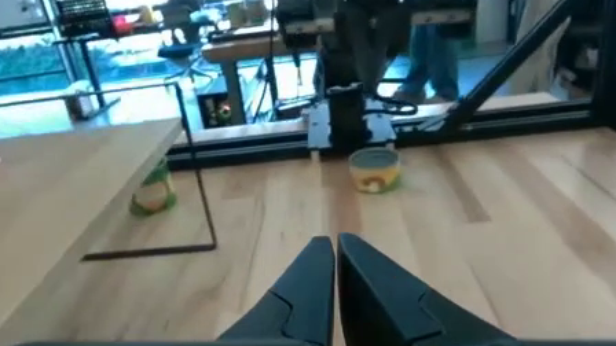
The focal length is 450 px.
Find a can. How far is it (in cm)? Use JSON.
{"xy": [376, 170], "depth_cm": 53.3}
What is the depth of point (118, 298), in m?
0.418
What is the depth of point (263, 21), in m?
2.162
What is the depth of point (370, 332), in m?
0.075
